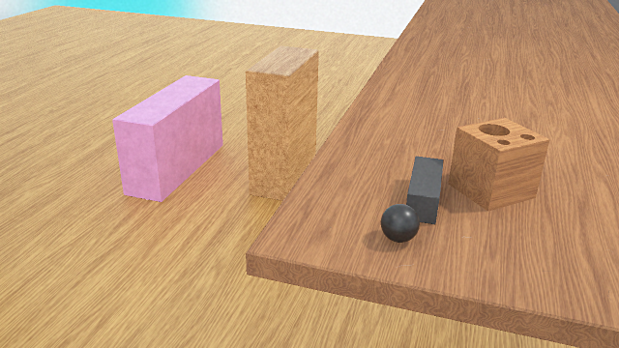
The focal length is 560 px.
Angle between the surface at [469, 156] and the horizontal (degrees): 90°
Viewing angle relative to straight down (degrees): 62°
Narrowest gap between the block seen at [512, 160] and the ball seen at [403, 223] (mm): 106 mm
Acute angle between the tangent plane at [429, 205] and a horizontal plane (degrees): 90°
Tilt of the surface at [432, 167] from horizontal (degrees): 0°
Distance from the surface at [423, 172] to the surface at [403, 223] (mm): 111 mm
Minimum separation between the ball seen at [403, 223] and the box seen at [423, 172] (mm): 19 mm
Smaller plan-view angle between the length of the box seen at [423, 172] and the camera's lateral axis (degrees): 76°
